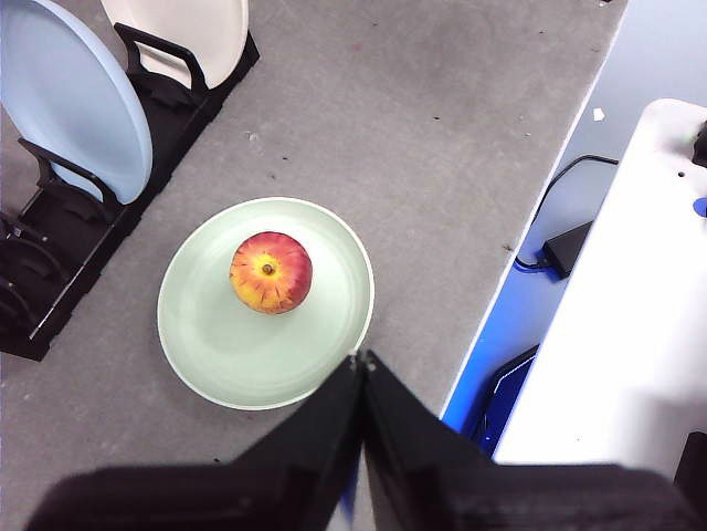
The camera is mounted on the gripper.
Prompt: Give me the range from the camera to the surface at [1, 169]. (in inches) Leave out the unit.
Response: 22.8

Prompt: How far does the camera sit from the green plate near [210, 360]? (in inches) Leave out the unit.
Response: 18.2

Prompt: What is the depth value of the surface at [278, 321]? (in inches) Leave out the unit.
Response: 18.5

